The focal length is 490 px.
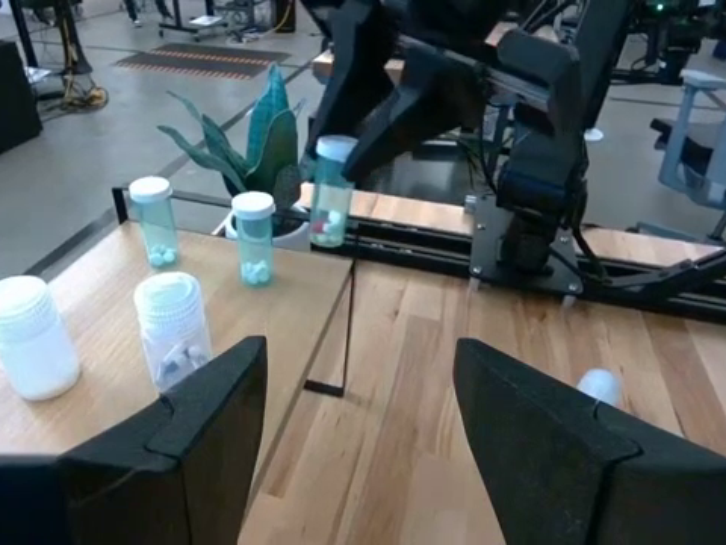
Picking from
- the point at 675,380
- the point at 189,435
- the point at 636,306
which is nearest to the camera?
the point at 189,435

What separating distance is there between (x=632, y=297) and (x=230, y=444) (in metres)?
0.60

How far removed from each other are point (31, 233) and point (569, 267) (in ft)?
7.86

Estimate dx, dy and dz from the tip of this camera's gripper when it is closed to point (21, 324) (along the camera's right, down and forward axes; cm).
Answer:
(-16.6, 0.5, 11.2)

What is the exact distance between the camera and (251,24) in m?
5.52

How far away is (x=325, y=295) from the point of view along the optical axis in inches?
13.06

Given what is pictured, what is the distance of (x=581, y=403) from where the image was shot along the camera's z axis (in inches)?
3.06

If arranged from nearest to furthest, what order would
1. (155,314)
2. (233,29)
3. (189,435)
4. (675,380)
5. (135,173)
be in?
(189,435) < (155,314) < (675,380) < (135,173) < (233,29)

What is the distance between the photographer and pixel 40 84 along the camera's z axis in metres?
3.58

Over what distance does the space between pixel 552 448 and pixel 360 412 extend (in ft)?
1.24

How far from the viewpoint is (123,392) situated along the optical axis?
0.823 feet

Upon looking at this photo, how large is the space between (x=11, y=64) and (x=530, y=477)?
3.70 m

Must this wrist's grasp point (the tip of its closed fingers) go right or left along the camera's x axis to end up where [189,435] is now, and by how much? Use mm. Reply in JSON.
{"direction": "left", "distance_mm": 24}

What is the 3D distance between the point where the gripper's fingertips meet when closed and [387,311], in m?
0.45

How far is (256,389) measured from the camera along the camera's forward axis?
0.09m

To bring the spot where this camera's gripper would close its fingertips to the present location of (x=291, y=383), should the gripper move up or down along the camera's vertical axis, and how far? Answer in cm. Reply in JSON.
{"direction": "down", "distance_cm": 4.1}

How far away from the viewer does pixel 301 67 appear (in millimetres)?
4462

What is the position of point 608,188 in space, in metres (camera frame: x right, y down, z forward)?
(1.249, -0.428, 2.599)

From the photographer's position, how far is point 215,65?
4545 millimetres

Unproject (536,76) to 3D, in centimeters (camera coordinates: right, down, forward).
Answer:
(9.0, -10.2, 26.4)

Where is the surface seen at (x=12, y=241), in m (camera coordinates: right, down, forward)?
(-1.605, -0.142, 2.113)

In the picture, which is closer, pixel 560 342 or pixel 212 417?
pixel 212 417

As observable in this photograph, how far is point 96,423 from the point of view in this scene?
234 millimetres

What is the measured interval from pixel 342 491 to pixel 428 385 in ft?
0.45

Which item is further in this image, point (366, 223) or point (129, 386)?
point (366, 223)

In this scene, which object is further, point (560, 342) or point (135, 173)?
point (135, 173)

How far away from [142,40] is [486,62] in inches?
234.84
